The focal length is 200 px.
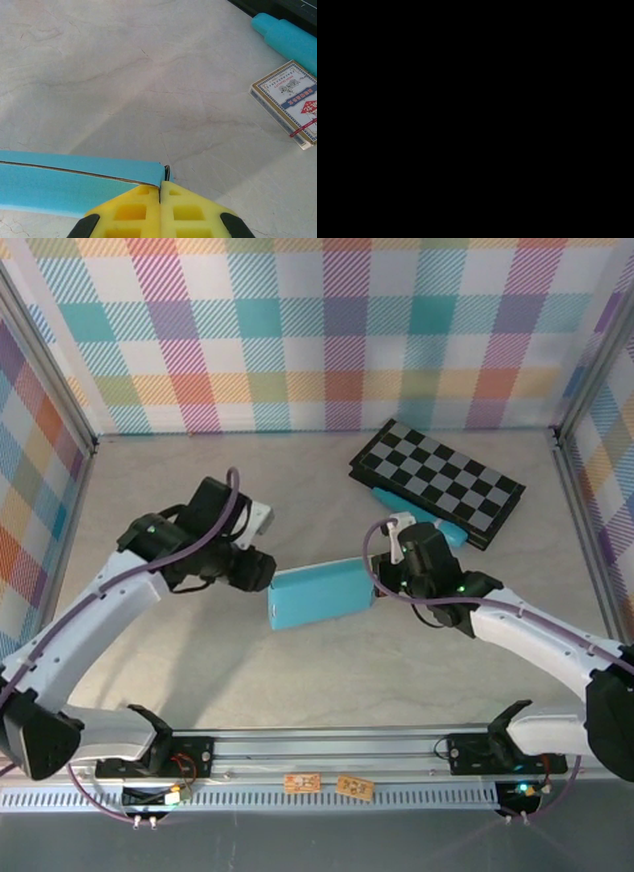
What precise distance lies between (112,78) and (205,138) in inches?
6.68

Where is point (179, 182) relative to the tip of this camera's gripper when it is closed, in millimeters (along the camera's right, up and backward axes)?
(26, -37, -128)

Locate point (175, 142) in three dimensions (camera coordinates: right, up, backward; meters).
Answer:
(0.023, -0.029, -0.240)

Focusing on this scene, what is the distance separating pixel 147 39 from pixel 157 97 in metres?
0.11

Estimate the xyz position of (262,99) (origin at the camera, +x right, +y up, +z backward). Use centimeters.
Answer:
(12.2, 2.3, -22.1)

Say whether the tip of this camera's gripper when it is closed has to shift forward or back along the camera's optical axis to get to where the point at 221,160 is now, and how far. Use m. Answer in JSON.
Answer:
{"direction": "forward", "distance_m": 0.127}

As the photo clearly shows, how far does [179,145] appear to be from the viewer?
238 millimetres

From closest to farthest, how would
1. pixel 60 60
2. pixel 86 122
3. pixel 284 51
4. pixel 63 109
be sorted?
1. pixel 284 51
2. pixel 86 122
3. pixel 63 109
4. pixel 60 60

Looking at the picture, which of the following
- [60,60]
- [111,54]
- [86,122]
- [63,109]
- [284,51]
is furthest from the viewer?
[60,60]

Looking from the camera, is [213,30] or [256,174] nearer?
[256,174]

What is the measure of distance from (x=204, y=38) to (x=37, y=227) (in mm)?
343

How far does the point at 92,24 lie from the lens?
0.37 m

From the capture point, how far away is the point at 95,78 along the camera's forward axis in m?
0.31

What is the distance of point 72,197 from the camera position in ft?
0.31

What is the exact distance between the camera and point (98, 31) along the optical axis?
35.8 centimetres

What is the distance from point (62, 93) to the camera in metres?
0.32

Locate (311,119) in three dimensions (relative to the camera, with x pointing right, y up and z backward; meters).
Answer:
(0.159, 0.000, -0.197)

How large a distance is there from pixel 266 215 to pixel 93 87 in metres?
0.28

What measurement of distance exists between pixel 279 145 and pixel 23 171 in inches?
9.13

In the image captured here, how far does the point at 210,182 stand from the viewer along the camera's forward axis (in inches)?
8.39

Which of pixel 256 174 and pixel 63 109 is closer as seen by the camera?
pixel 256 174

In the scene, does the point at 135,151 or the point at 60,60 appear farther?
the point at 60,60

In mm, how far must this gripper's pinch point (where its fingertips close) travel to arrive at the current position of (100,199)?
28

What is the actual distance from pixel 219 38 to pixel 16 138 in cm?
34.8

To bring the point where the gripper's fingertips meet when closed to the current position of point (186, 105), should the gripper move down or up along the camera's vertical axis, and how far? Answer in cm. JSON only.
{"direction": "up", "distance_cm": 5.5}

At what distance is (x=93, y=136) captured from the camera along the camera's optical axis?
0.891 ft

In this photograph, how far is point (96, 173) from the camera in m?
0.10
